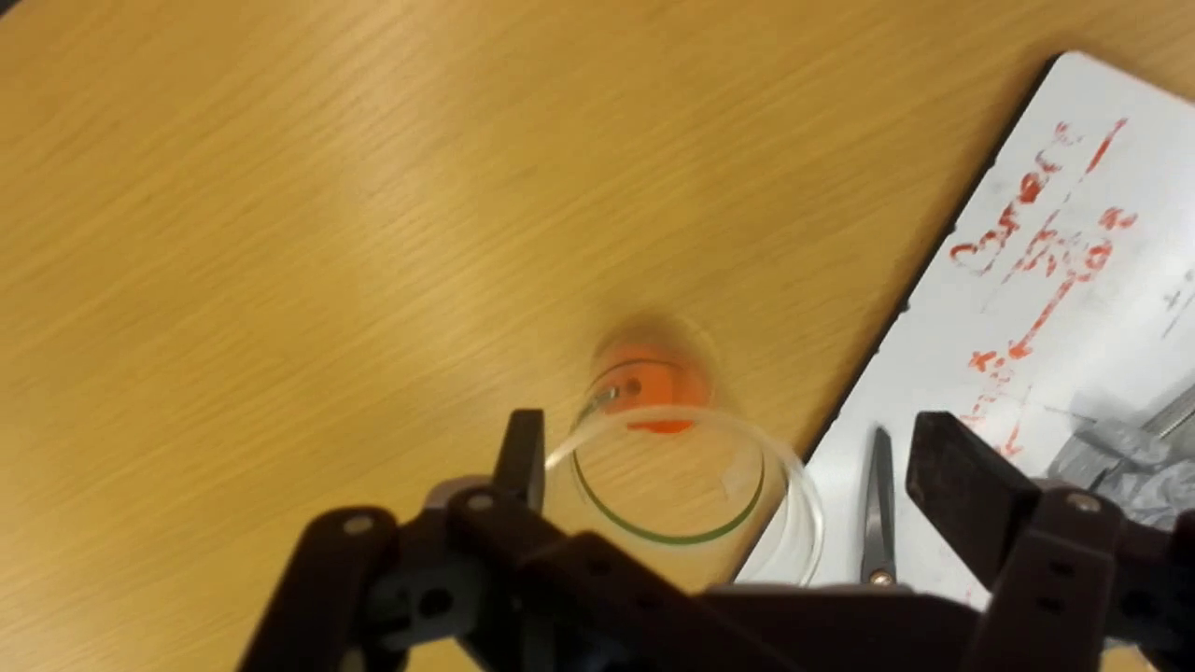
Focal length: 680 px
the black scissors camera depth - 32.9 centimetres.
